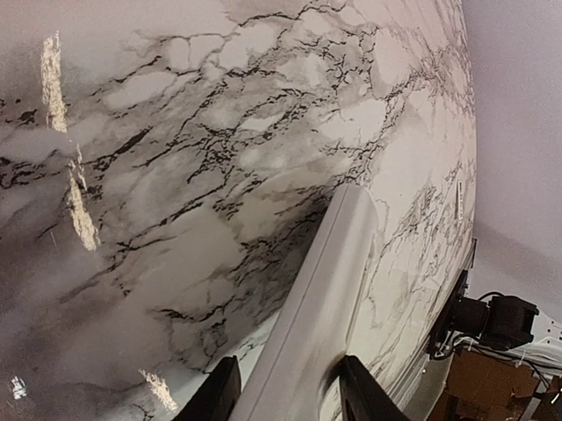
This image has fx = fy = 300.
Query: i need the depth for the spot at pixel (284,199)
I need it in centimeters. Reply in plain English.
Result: The distance between the lens and the spot at pixel (284,199) is 12.7 cm.
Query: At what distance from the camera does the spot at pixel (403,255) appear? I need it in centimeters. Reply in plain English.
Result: The z-distance from the camera to the spot at pixel (403,255) is 24.0 cm.
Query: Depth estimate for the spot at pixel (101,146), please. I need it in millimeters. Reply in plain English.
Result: Along the camera's viewing axis, the spot at pixel (101,146) is 72 mm out.
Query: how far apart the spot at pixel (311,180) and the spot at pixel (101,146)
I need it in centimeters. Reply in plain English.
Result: Measured in 3D, the distance from the spot at pixel (311,180) to the spot at pixel (101,146) is 9.2 cm.
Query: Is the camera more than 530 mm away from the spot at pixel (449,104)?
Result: no
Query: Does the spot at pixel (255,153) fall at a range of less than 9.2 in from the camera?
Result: yes
